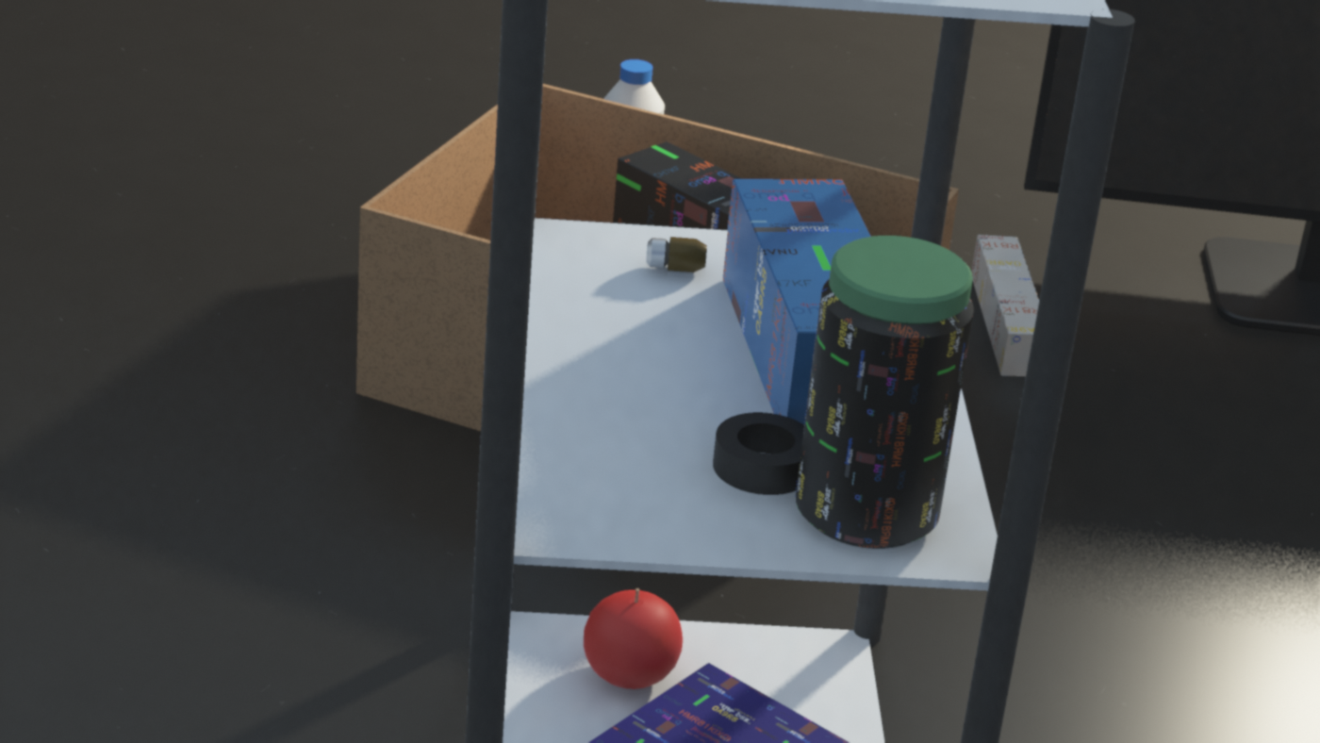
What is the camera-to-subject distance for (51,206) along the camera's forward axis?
7.388 feet

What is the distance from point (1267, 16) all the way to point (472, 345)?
2.568 ft

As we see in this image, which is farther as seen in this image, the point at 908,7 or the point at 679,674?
the point at 679,674

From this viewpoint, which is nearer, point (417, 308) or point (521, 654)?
point (521, 654)

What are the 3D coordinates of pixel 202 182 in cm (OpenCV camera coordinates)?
(-43.4, -17.9, 232.0)

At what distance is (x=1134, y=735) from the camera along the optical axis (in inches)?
66.64

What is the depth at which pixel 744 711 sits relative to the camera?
1631 mm

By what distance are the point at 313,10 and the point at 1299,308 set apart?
113.0 cm

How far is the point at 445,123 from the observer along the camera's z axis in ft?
8.141

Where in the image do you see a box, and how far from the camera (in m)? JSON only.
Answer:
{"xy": [1006, 300], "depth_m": 2.149}

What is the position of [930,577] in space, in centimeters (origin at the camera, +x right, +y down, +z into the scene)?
(14.0, 10.7, 127.1)

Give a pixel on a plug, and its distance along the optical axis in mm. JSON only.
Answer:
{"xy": [677, 254], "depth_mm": 1532}

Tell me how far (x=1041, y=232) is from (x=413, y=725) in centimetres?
98.1

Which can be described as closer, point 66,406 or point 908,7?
point 908,7

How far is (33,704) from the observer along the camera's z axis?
5.336ft

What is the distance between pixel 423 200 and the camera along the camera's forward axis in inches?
79.43

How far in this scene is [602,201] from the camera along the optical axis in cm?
218.4

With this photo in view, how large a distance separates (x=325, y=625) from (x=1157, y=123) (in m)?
0.943

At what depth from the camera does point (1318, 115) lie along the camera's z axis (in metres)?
2.210
